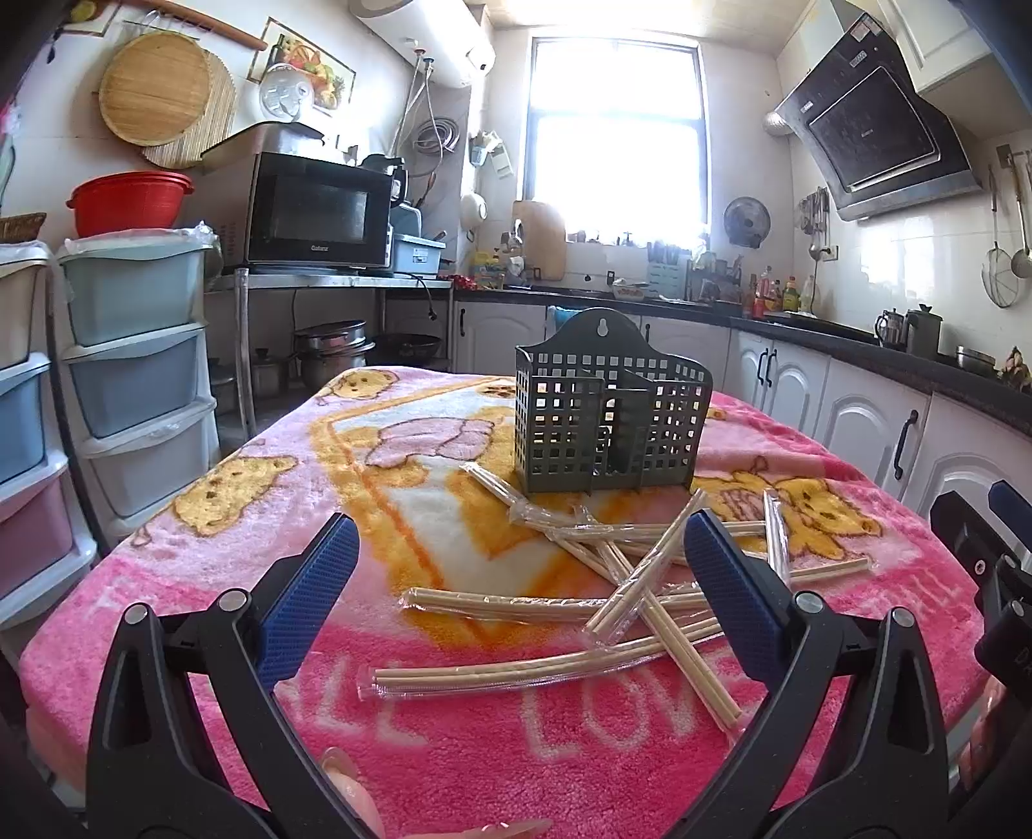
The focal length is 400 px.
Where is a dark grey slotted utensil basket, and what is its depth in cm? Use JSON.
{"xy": [611, 412], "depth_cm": 33.9}
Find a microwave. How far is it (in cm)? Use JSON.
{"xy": [274, 208], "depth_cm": 66.3}
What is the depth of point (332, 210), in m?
0.789
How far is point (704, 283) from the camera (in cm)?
186.8
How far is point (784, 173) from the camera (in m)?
1.648
